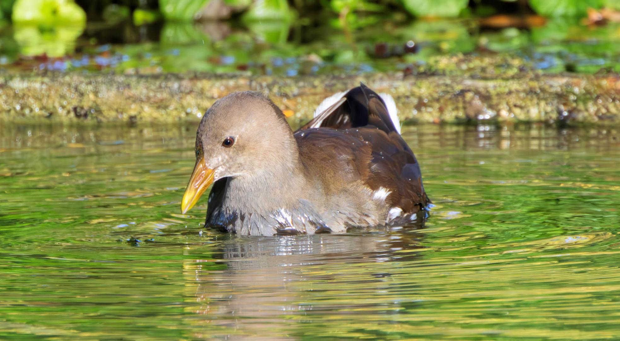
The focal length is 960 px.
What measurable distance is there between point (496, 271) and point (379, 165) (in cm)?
142

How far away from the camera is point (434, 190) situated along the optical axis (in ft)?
17.9

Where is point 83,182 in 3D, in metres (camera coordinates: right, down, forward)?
(-1.33, 0.07, 5.61)

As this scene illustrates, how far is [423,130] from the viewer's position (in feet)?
22.9

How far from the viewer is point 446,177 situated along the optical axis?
563 cm

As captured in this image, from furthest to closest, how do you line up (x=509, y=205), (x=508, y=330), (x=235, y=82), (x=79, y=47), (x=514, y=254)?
(x=79, y=47) → (x=235, y=82) → (x=509, y=205) → (x=514, y=254) → (x=508, y=330)

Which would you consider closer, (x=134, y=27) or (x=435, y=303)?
(x=435, y=303)

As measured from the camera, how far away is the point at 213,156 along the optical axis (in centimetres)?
445

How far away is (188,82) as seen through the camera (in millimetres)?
7352

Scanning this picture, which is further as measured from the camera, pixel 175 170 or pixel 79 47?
pixel 79 47

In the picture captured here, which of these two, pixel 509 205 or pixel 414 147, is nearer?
pixel 509 205

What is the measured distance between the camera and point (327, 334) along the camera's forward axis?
9.74ft

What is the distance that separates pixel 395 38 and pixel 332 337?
7.78m

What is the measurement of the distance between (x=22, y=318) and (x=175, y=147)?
3.44 metres

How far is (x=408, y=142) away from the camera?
6586 mm

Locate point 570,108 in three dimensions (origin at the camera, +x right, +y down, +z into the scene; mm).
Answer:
(1909, -451, 6996)

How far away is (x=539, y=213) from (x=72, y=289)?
2.36 m

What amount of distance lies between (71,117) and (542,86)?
143 inches

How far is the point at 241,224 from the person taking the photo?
15.0 ft

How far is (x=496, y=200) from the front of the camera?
5.06 meters

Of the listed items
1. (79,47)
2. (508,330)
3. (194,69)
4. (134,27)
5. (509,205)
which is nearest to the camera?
(508,330)

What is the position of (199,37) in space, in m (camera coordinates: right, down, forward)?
(-1.27, -1.53, 10.98)

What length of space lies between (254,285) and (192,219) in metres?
1.50
